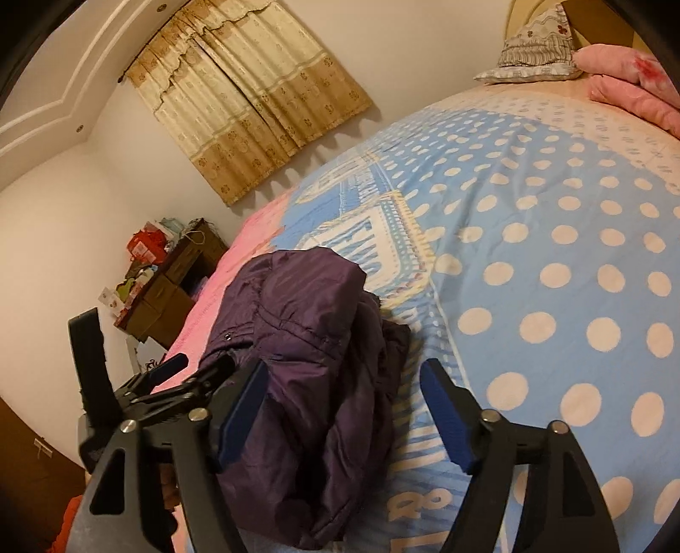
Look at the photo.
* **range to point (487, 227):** 25.8 centimeters.
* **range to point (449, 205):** 32.8 centimeters.
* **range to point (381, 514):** 12.9 centimeters.
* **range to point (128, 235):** 181.3 centimeters.
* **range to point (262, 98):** 148.9 centimeters.
